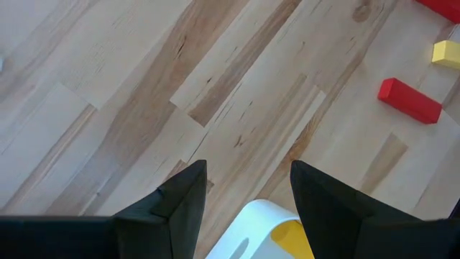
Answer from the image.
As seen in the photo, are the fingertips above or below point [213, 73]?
below
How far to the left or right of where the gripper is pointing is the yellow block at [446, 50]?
right by 25.2 centimeters
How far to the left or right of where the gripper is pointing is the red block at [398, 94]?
right by 18.2 centimeters
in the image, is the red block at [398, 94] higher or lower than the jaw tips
higher
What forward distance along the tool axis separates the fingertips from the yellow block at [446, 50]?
20.2 centimeters
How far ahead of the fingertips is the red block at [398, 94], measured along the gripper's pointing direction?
16.9 centimeters
